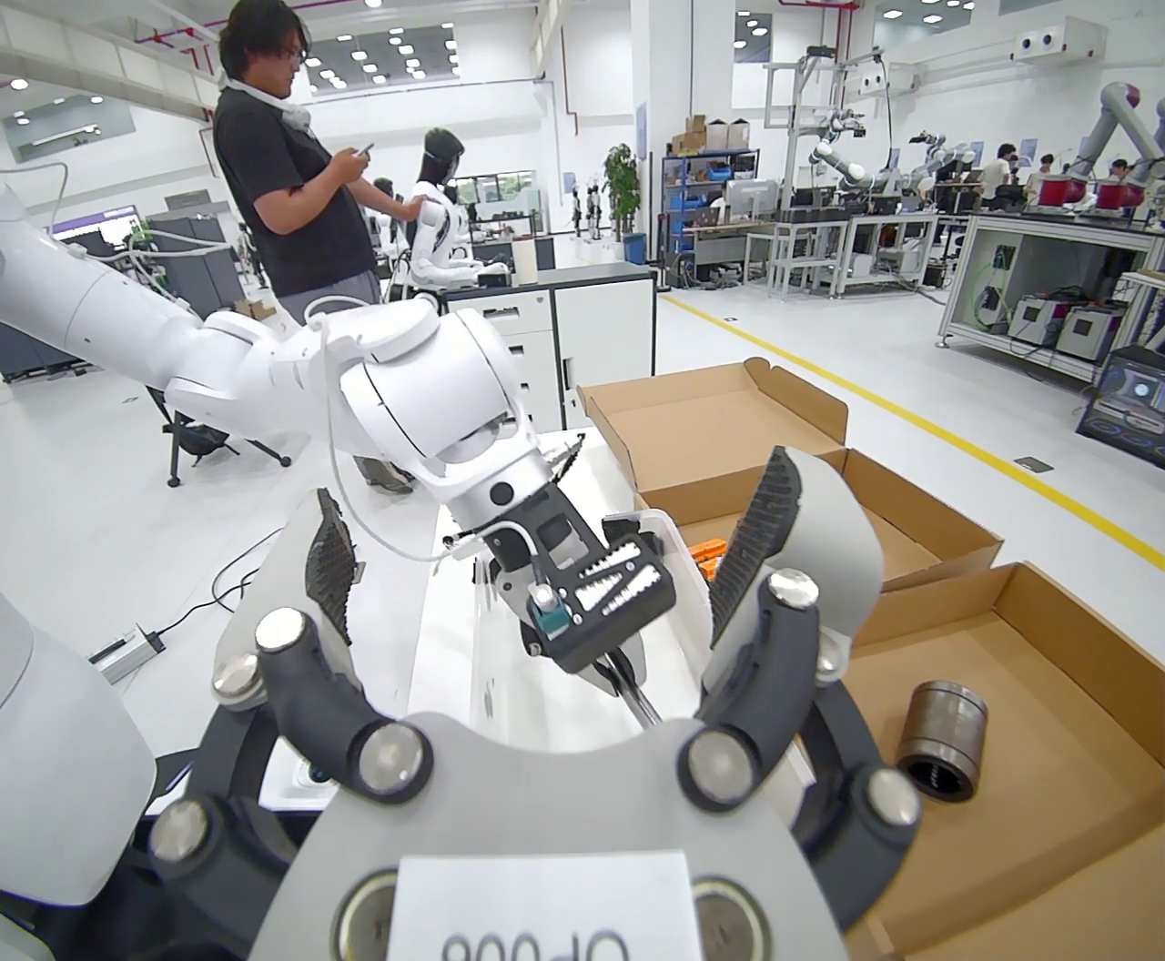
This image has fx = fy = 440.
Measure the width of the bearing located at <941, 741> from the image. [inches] 2.0 in
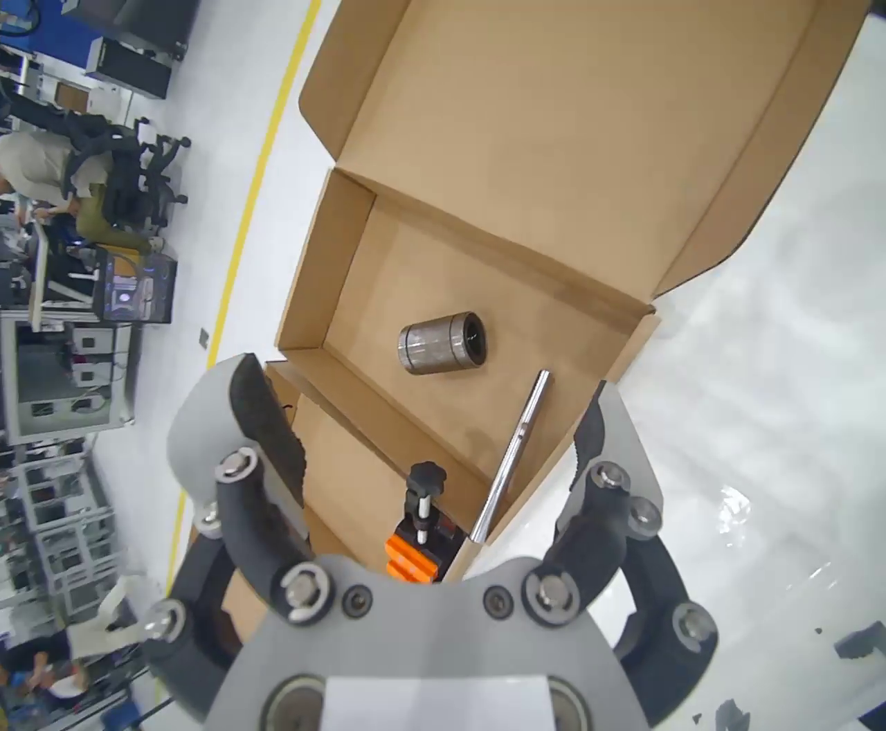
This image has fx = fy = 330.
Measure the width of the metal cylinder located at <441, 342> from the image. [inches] 1.9 in
